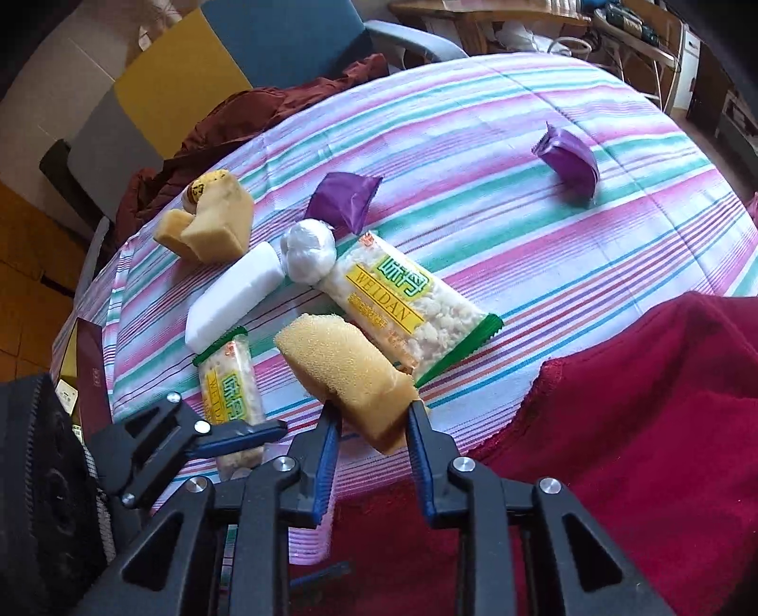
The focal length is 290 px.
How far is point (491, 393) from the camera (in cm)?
15.0
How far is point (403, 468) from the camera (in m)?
0.15
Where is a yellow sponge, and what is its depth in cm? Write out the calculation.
Location: (327, 351)
Opposite edges: (329, 400), (376, 348)
Apparent size = √((376 − 329)² + (400 − 348)²) = 70 px
True size ≈ 2.6 cm
Distance = focal length × true size / apparent size = 290 × 2.6 / 70 = 10.8 cm
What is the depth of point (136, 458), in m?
0.10
